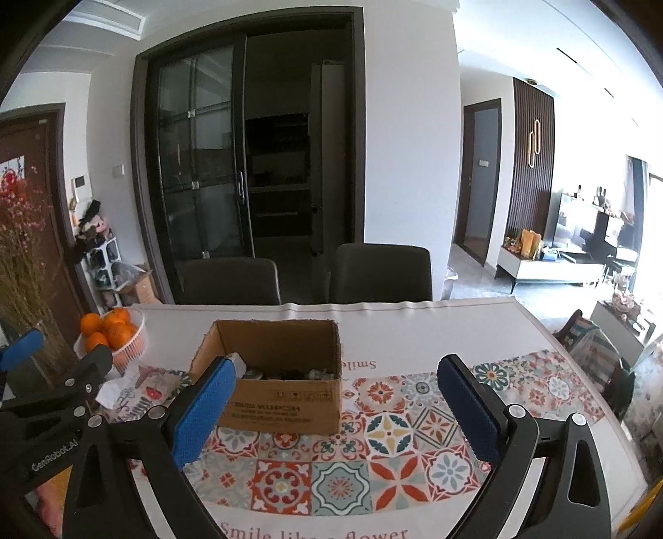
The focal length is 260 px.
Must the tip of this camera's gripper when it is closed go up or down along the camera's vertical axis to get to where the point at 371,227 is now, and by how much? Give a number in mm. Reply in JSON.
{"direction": "up", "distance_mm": 381}

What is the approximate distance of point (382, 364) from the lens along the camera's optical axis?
1.796 feet

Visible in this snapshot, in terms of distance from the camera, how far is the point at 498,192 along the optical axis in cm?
230.8

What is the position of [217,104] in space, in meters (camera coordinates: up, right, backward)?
(1.122, -0.731, -1.162)

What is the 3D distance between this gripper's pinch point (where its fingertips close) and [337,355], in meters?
0.279

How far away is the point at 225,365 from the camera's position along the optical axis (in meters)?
0.104

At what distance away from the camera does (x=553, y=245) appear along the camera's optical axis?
7.292 ft

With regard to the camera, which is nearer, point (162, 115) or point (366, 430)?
point (366, 430)

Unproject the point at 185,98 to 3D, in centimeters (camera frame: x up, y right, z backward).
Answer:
(121.4, -96.8, -110.3)

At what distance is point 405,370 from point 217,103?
1703mm

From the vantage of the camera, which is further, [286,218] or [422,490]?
[286,218]

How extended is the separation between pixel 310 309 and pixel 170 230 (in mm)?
1451

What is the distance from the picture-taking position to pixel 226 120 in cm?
122.4

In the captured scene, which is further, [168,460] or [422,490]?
[422,490]

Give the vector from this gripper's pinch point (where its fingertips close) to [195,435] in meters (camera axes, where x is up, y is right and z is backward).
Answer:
(-0.017, -0.051, 0.060)

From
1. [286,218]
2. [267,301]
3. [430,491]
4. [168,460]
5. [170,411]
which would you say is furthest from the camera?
[286,218]

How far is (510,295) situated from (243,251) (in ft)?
8.207

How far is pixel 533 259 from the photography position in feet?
6.617

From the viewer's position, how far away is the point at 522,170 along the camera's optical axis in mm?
1927

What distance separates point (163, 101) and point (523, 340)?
2.245 meters

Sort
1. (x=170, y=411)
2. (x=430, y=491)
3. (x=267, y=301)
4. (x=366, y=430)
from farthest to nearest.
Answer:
(x=267, y=301) → (x=366, y=430) → (x=430, y=491) → (x=170, y=411)

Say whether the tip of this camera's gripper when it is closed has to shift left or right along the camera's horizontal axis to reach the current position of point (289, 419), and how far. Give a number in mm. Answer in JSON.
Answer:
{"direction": "left", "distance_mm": 74}

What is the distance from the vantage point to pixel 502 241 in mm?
2345

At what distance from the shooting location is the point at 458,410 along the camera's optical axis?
0.288 feet

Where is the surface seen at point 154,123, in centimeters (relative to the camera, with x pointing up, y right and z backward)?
(109.0, -122.0, -113.2)

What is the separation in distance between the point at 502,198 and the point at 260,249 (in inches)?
115.80

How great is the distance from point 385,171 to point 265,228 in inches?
92.46
